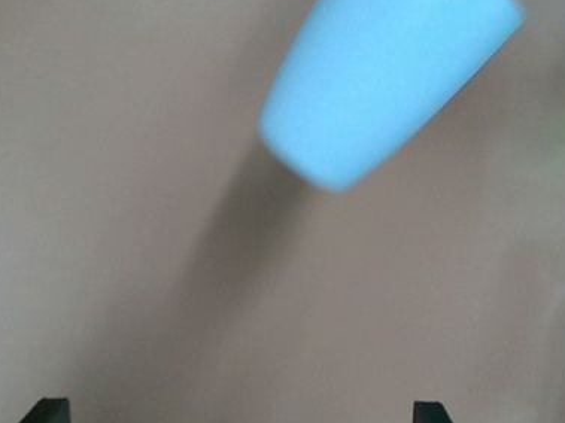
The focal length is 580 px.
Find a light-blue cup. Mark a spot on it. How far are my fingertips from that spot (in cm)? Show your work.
Where the fingertips would meet: at (244, 410), depth ~ 16.4 cm
Light-blue cup: at (413, 14), depth ~ 23.8 cm
Ahead = object depth - fingertip depth = 23.8 - 16.4 = 7.4 cm
Right of the fingertips ~ 6.5 cm
Down from the fingertips ~ -13.6 cm
Straight-line distance = sqrt(ahead**2 + right**2 + down**2) = sqrt(7.4**2 + 6.5**2 + (-13.6)**2) = 16.8 cm
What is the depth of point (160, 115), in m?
0.551
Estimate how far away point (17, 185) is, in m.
0.477
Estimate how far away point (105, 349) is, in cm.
47.7
